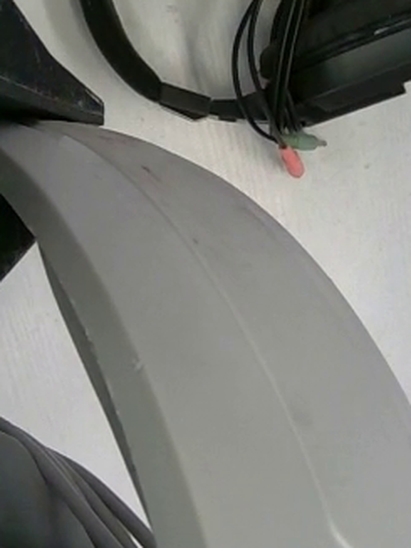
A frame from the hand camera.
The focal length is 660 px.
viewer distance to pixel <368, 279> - 390 millimetres
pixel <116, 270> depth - 72 millimetres
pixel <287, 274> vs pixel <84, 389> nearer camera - Pixel <287, 274>
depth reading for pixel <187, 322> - 72 millimetres
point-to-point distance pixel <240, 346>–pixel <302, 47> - 236 millimetres
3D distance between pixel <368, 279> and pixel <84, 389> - 175 millimetres
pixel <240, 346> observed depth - 73 millimetres
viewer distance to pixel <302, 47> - 280 millimetres
